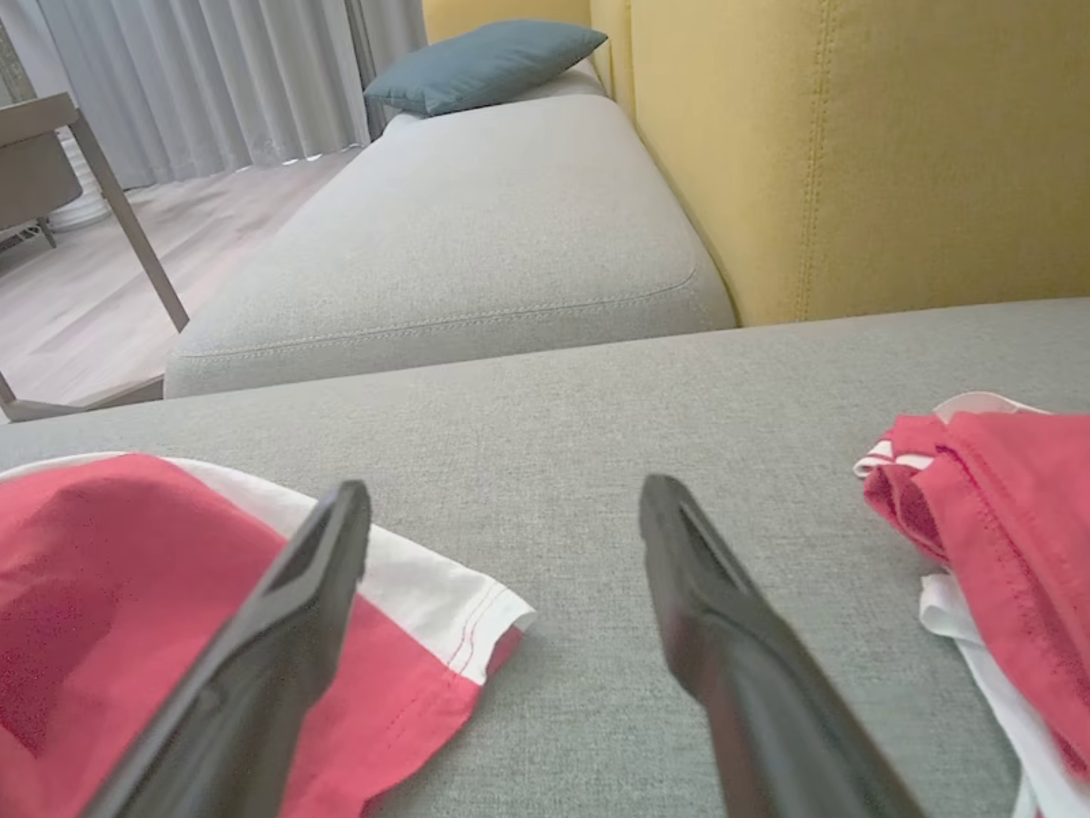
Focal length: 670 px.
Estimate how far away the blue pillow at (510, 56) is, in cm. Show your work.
Actual span: about 51.8 cm
Edge pixels: (385, 103), (586, 29)
Apparent span = sqrt((586 - 385)^2 + (103 - 29)^2) = 214 px
Depth = focal length * actual span / apparent span = 670 * 51.8 / 214 = 162.2 cm
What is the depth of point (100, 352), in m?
1.683
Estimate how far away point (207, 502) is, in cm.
22.0
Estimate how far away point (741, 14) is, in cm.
53.1
